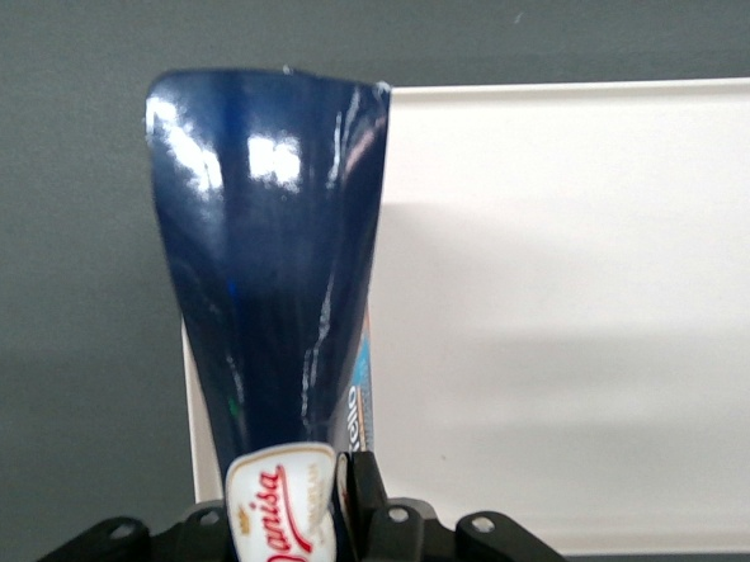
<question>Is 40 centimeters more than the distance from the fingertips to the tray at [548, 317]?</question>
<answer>Yes.</answer>
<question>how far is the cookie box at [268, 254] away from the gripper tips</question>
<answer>9.1 centimeters.</answer>
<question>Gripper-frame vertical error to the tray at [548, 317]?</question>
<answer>Up by 3.1 centimeters.</answer>
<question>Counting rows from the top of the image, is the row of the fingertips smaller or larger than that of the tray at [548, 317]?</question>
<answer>Larger.</answer>
